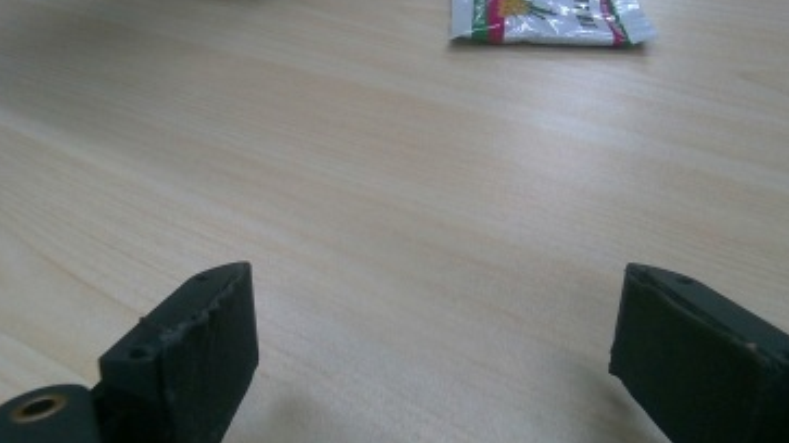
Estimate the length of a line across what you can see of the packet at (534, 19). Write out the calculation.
Physical size ≈ 8.1 cm
Edges: (453, 19), (646, 19)
Apparent size = 646 - 453 = 193 px
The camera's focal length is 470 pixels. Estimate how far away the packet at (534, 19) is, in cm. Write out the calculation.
Depth = focal length * physical size / apparent size = 470 * 8.1 / 193 = 19.7 cm
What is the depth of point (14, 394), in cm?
11.4
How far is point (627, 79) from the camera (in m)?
0.180
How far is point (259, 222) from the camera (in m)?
0.144
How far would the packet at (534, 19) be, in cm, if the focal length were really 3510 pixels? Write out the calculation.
Depth = focal length * physical size / apparent size = 3510 * 8.1 / 193 = 147.3 cm
